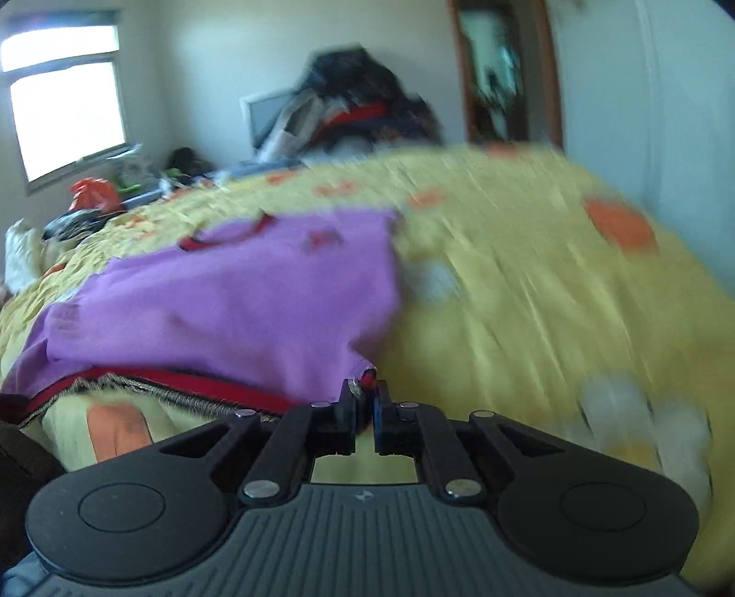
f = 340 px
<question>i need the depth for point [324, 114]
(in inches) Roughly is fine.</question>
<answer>76 inches</answer>
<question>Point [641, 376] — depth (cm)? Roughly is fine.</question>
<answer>15 centimeters</answer>
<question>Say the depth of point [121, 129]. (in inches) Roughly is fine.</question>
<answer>81 inches</answer>
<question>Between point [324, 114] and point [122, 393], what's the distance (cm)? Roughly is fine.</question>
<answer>216 centimeters</answer>
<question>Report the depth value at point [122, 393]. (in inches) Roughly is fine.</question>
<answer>8 inches</answer>
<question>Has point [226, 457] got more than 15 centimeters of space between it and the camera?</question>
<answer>no</answer>
